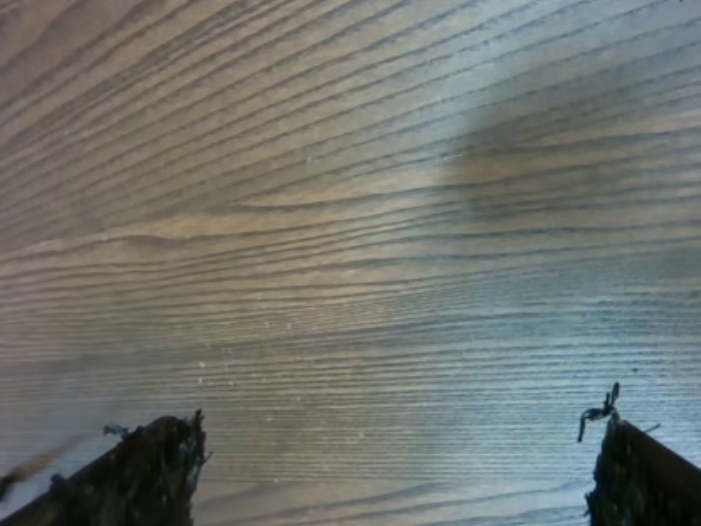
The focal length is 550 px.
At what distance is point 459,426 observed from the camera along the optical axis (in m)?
0.27

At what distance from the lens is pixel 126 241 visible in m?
0.31

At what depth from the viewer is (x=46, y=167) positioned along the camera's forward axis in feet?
1.03

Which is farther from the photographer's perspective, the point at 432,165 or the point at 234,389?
the point at 234,389

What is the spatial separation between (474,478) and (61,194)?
270mm

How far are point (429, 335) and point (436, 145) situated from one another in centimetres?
9.0

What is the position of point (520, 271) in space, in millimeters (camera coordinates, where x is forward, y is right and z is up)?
(232, 75, -4)

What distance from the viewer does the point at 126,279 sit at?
318 mm

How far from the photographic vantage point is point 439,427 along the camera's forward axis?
10.74 inches

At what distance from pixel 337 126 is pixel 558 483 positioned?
19.9 centimetres

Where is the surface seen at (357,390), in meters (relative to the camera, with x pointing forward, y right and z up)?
(0.284, 0.004, -0.066)

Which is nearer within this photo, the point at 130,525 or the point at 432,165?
the point at 130,525

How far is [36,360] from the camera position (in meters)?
0.37

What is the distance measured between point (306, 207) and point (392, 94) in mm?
67

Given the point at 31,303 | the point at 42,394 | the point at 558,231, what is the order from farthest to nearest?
the point at 42,394 > the point at 31,303 > the point at 558,231

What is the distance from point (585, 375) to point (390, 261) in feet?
0.33

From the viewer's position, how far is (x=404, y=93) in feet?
0.74

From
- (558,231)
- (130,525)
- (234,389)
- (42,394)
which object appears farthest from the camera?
(42,394)

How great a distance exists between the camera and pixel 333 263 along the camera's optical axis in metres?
0.27

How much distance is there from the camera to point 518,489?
0.877 ft

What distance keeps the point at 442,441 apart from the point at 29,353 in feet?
0.88

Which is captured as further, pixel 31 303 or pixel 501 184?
pixel 31 303

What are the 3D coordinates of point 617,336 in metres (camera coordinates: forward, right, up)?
(0.225, 0.115, -0.032)
